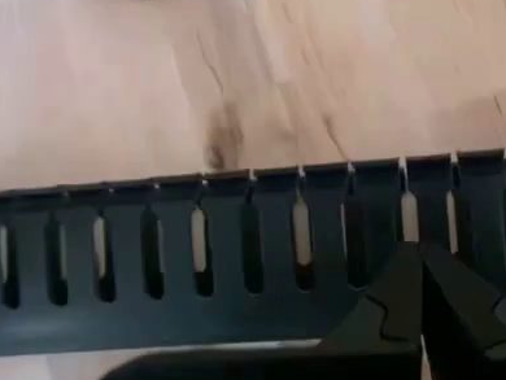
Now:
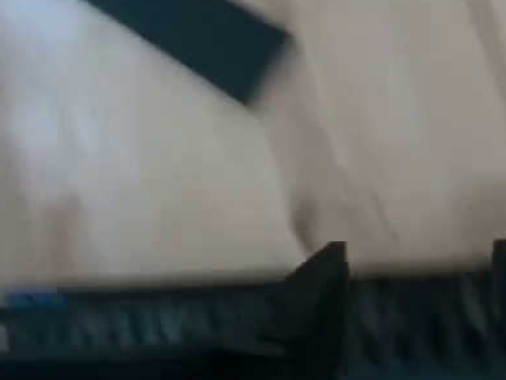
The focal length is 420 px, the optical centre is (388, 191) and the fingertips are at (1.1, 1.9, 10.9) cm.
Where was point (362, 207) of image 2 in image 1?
[309, 129]
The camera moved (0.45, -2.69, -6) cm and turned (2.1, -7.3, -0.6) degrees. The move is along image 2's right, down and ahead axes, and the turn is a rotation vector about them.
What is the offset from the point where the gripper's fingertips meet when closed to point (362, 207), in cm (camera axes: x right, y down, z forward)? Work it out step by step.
Match in image 1: (309, 129)
Lens distortion: small
Corrected for the turn = (309, 129) rotated by (-2.1, 7.3, 0.6) degrees = (364, 145)
Shift in y = 145 - 207 = -62 px
Pixels from centre = 145 - 191 = -46 px
Depth = (focal length * move down - pixels from centre * move ahead) / shift = (420 * (-2.69) - (-46) * (-6)) / (-62) = (-1129.8 - 276) / (-62) = -1405.8 / (-62) = 22.7 cm
Right of the camera = (x - centre x) * depth / focal length = (362 - 388) * 22.7 / 420 = -1.4 cm
Down from the camera = (y - centre y) * depth / focal length = (207 - 191) * 22.7 / 420 = 0.9 cm
From the fingertips = (right, down, depth) - fingertips = (-1.4, 0.9, 22.7) - (1.1, 1.9, 10.9) = (-2.5, -1.0, 11.8) cm
Between the fingers? no
